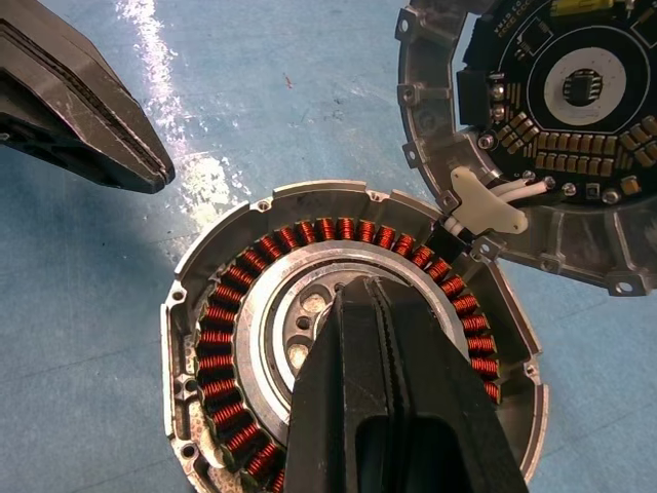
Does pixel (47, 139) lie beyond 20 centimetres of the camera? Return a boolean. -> false
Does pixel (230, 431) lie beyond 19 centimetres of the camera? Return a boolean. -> false
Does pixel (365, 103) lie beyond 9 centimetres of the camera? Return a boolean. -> true
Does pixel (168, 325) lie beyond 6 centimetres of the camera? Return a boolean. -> true
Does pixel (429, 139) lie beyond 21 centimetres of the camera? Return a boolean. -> false
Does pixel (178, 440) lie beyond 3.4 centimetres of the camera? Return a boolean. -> true
